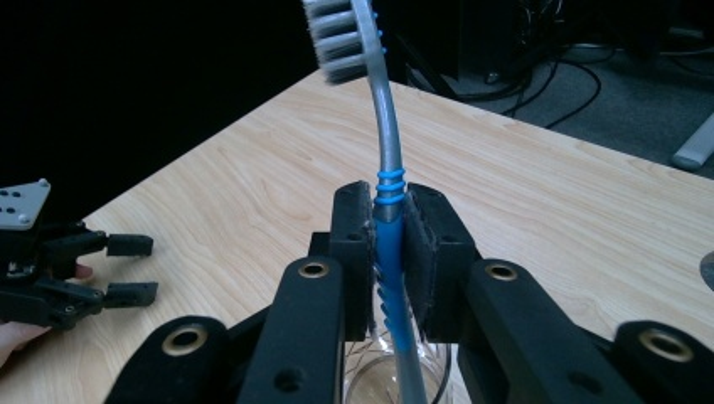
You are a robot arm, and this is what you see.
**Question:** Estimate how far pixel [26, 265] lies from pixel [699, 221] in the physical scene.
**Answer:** 0.524 m.

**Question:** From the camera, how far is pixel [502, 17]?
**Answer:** 1.381 m.

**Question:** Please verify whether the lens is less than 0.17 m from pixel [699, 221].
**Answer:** No.

